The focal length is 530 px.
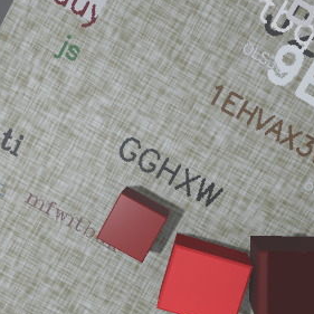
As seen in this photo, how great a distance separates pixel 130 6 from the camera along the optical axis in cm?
35.1

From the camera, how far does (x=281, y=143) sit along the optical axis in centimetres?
35.0

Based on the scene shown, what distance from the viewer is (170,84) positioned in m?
0.352

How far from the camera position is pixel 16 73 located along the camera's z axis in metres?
0.358

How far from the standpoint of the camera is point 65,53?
1.165 feet

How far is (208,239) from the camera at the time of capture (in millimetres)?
357

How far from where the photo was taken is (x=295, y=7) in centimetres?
34.4

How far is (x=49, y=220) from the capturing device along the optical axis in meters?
0.363
